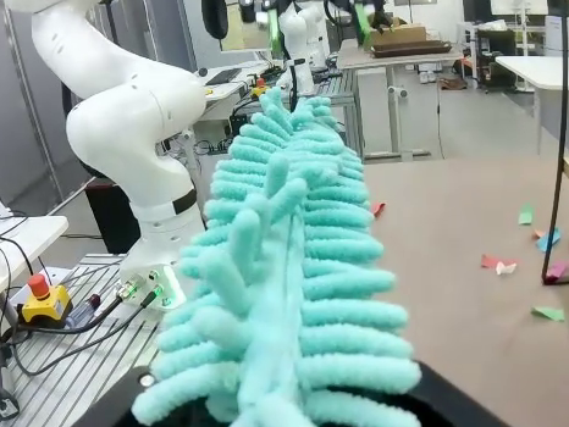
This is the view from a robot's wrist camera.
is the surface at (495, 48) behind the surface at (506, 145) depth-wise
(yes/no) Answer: yes
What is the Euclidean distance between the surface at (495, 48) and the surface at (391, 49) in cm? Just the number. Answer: 359.4
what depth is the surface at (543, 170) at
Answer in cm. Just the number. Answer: 72.2
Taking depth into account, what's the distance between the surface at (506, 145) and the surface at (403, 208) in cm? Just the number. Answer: 282.9
